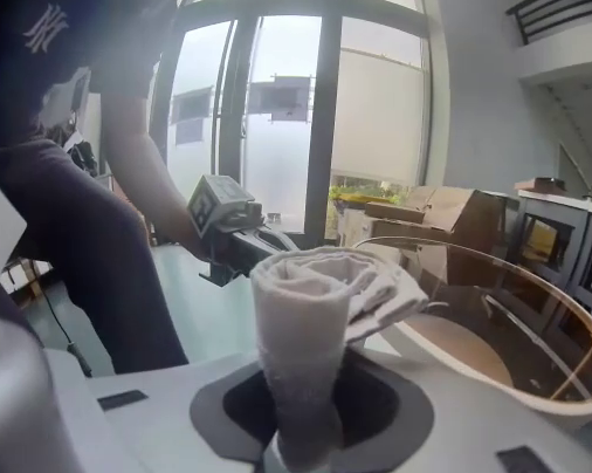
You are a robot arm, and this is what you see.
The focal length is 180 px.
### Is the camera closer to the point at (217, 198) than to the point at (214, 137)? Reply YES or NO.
YES.

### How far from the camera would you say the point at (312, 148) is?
Approximately 1.43 m.

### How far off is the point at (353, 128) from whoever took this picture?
Approximately 1.40 m.

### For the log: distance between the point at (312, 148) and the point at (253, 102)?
Approximately 0.68 m.

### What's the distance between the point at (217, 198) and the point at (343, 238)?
Approximately 0.87 m.

